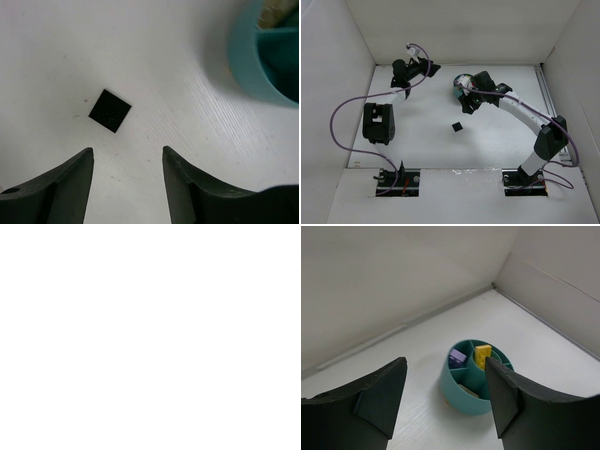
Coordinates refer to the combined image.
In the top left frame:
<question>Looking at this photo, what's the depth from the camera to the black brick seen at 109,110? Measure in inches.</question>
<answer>11.8 in</answer>
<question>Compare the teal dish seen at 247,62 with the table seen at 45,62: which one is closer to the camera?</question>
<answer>The teal dish</answer>
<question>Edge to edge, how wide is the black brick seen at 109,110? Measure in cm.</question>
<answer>4.7 cm</answer>
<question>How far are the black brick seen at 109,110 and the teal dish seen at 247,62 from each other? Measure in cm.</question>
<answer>18.3 cm</answer>
